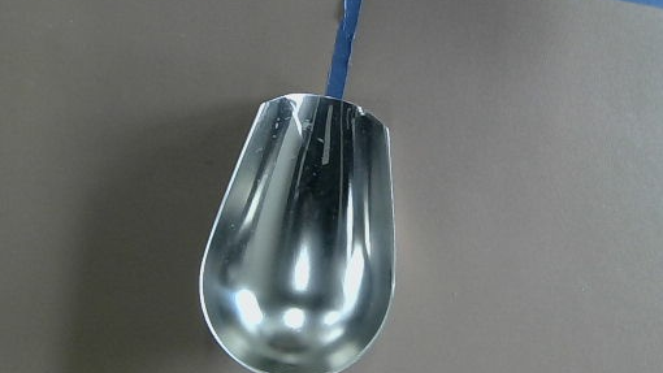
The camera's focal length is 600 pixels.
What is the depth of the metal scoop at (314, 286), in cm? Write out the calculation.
Real size ≈ 9.9 cm
Opposite edges: (200, 286), (393, 286)
Apparent size = 393 − 200 = 193 px
Distance from the camera = focal length × real size / apparent size = 600 × 9.9 / 193 = 30.8 cm
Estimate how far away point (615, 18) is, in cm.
34.4
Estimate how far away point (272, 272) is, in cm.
31.4
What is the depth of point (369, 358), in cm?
34.9
